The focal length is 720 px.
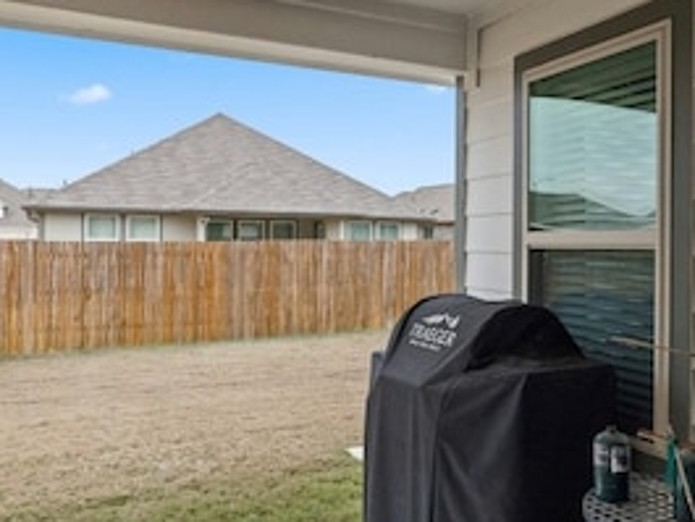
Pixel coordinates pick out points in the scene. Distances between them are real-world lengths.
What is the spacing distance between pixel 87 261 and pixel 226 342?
1.78 meters

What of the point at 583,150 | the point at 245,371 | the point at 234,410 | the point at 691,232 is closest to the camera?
the point at 691,232

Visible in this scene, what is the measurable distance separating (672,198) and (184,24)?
213 centimetres

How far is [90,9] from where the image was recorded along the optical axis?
10.3ft

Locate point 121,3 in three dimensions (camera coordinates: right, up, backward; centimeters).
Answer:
(-86, 102, -319)

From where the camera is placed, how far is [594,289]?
2913 millimetres

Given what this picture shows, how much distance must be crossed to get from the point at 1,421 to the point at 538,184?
16.0 feet

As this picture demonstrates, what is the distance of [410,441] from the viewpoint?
104 inches

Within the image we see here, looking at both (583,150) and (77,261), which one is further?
(77,261)

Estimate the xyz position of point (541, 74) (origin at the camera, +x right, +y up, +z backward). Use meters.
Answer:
(0.88, 0.83, -3.17)

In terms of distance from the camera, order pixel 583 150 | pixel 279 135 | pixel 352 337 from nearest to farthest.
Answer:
1. pixel 583 150
2. pixel 352 337
3. pixel 279 135

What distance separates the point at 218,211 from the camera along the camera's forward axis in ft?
46.9

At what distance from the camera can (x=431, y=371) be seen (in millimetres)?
2611

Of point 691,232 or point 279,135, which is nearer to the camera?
point 691,232

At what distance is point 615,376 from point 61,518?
126 inches

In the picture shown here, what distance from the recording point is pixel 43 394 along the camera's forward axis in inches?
274

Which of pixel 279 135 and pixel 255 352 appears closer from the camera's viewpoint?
pixel 255 352

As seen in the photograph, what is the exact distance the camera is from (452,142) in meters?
3.90

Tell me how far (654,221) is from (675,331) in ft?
1.38

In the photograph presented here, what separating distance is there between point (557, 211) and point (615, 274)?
1.48 ft

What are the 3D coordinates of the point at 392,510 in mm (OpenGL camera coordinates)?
(190, -985, -2817)

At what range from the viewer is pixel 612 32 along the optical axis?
2744mm

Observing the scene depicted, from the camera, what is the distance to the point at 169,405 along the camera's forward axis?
256 inches
